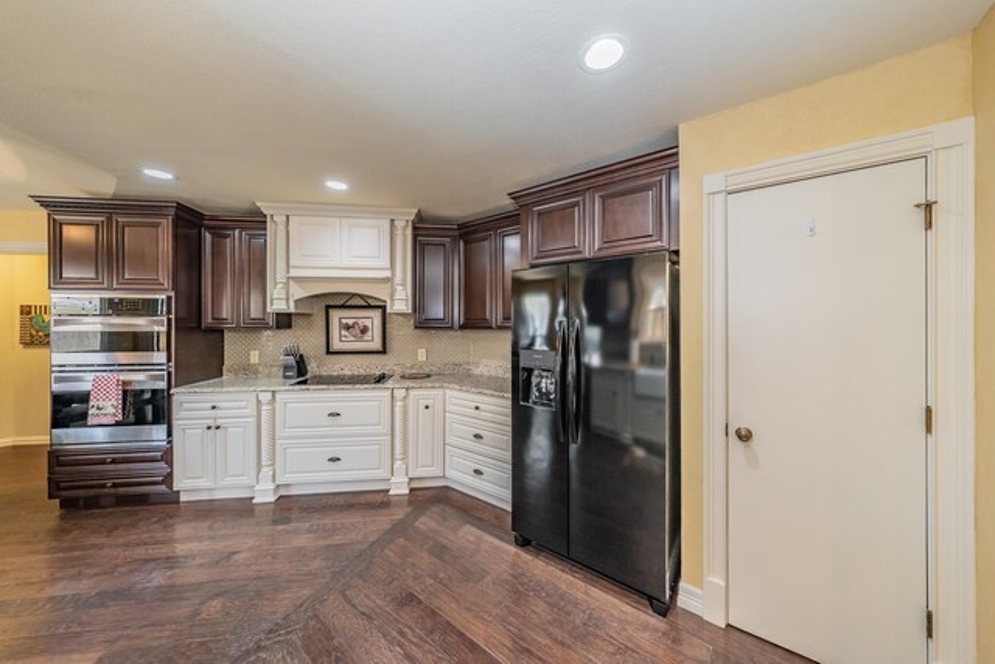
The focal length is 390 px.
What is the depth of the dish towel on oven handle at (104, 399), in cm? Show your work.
Opposite edges: (104, 373), (104, 424)
Physical size ~ 37.7 cm
Size in pixels = 424 - 373 = 51 px
Distance = focal length * physical size / size in pixels = 390 * 37.7 / 51 = 288.3 cm
